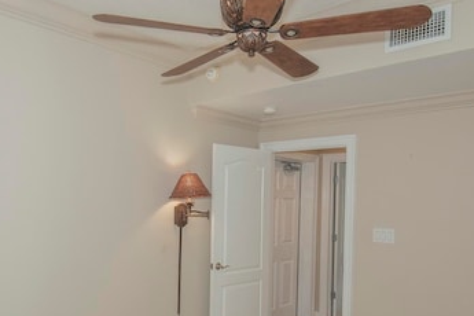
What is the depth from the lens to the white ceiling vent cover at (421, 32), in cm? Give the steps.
Edges: (387, 36), (450, 21)
Actual size parallel to the image plane ≈ 36.7 cm
Size in pixels = √((450 − 387)² + (36 − 21)²) = 65 px
Focal length ≈ 410 px
Distance from the camera = focal length × actual size ÷ size in pixels = 410 × 36.7 ÷ 65 = 231.5 cm
